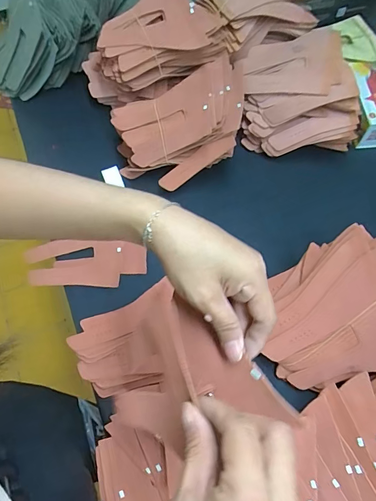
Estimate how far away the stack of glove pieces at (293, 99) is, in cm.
65.4
